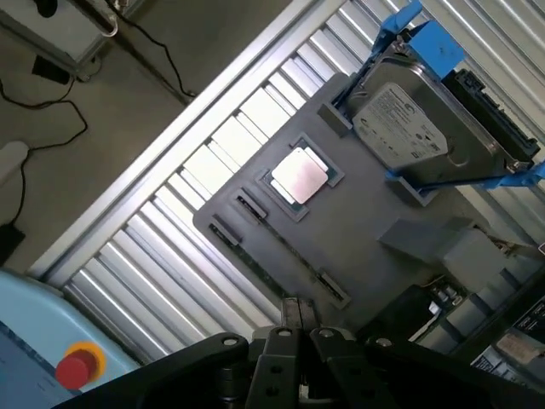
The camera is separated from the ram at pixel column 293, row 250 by 12.8 in.
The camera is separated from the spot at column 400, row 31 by 6.7 in.
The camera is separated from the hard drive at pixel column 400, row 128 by 9.4 in.
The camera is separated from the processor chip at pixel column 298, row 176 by 12.2 in.
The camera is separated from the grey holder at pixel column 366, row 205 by 12.8 in.
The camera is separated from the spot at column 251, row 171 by 12.8 in.
